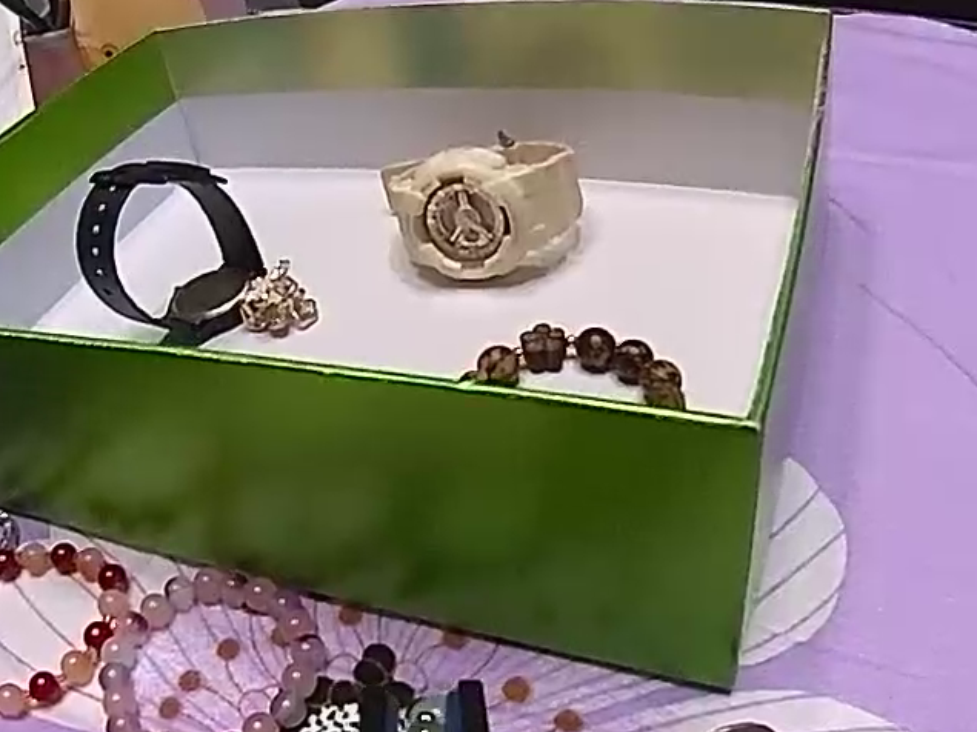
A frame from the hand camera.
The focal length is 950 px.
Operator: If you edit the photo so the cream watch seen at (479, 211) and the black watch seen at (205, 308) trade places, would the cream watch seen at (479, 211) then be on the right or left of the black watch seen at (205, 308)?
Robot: left
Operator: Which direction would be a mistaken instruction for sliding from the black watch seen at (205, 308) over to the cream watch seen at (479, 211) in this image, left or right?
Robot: left
